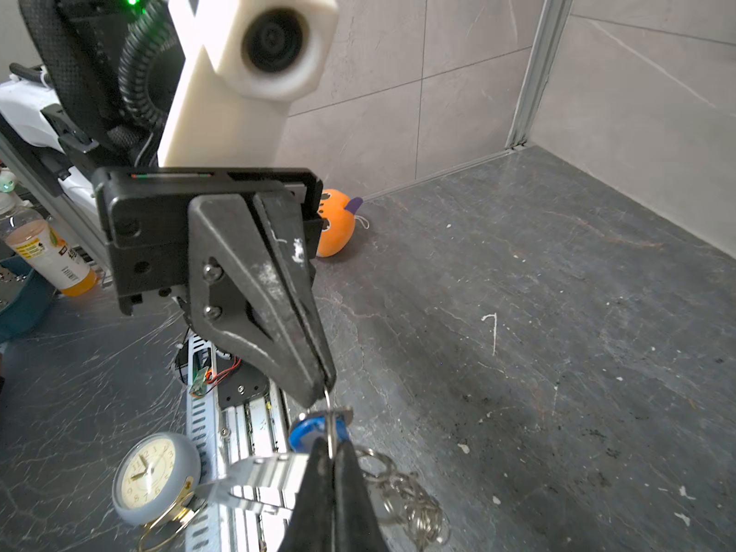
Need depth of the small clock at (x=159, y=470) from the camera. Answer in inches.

Around 13.6 in

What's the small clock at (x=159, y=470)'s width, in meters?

Around 0.091 m

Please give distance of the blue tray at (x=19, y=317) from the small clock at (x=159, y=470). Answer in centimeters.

Around 43.8 cm

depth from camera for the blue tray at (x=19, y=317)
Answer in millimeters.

Around 547 mm

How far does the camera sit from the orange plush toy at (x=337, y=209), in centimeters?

Around 54.1 cm

